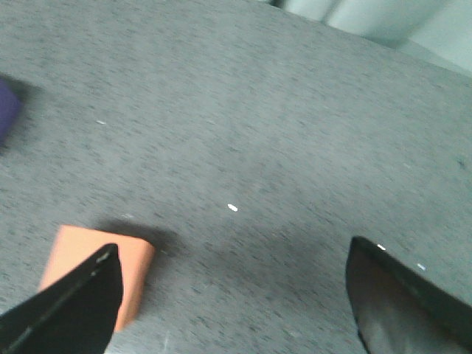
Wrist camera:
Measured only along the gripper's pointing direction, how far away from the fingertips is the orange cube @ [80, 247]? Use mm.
116 millimeters

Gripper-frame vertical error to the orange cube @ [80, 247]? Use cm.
down by 6.7 centimeters

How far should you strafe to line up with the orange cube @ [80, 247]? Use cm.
left by 10.8 centimeters

